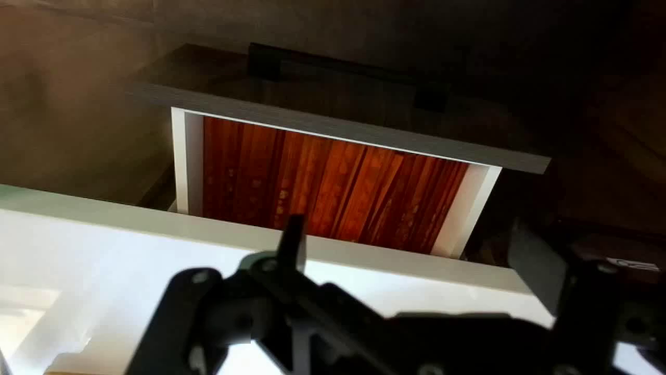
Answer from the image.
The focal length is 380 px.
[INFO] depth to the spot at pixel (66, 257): 41.7 centimetres
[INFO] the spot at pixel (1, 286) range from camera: 44.6 centimetres
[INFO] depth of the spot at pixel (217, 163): 48.7 centimetres
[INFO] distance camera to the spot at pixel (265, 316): 11.4 centimetres
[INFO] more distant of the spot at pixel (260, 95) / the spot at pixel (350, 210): the spot at pixel (350, 210)
